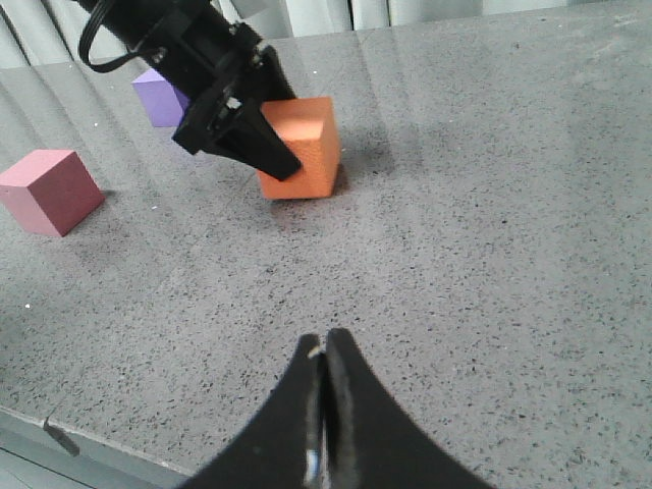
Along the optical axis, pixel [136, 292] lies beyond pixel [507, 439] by 14.8 cm.
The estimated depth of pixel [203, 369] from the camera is 30.7 cm.
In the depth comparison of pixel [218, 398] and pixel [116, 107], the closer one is pixel [218, 398].
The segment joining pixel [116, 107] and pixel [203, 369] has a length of 51.7 cm.
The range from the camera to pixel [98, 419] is 29.7 cm.
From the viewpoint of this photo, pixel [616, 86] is 44.1 cm away.
